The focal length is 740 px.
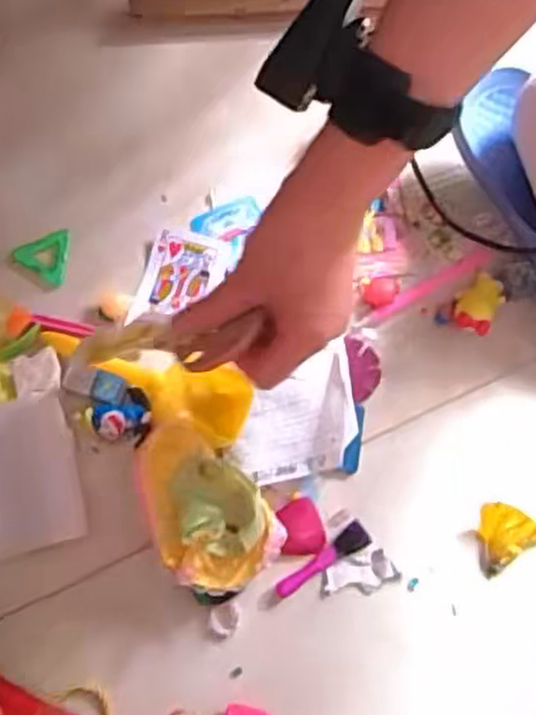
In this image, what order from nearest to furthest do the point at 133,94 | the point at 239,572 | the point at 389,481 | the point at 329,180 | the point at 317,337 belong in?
the point at 329,180, the point at 317,337, the point at 239,572, the point at 389,481, the point at 133,94

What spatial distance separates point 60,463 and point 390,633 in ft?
0.80

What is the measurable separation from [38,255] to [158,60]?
192 mm

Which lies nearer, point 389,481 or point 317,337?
point 317,337

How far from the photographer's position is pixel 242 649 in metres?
0.48

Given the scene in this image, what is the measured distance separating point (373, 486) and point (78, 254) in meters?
0.27

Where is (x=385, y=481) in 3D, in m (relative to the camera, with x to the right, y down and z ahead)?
(0.080, 0.085, 0.509)

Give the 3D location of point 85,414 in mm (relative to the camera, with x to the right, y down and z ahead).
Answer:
(-126, 39, 504)

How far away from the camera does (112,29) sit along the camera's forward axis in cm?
59.6

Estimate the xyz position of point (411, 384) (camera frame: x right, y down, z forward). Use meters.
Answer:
(0.102, 0.019, 0.530)

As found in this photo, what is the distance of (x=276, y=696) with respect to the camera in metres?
0.47

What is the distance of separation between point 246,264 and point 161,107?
0.25m

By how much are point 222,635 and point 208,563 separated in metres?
0.05

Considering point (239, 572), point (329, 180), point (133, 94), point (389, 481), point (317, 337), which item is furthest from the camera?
point (133, 94)

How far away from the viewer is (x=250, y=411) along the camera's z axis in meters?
0.50

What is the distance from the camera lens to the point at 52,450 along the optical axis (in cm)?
48.8

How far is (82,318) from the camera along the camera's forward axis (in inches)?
21.10

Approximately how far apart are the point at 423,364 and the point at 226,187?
0.663ft

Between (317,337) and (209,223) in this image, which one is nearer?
(317,337)

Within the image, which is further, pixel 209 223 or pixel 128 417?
pixel 209 223

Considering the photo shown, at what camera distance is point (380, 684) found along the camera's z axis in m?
0.48

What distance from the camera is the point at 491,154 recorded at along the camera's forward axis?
0.53 metres

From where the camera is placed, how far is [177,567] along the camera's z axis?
0.46 m
